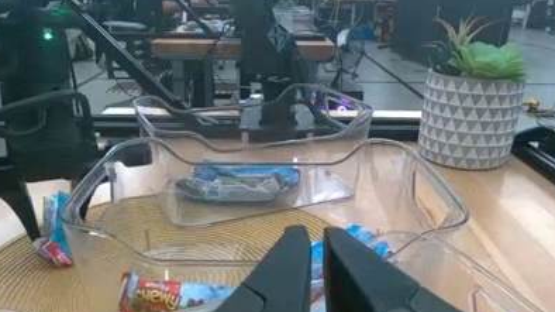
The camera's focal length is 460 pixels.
The estimated depth of point (481, 119) from the camera is 0.616 m.
The estimated depth of point (282, 305) from the camera is 0.065 m.
The estimated depth of point (0, 9) from the camera is 0.340 m.
The estimated depth of point (35, 244) from the camera is 0.409 m.
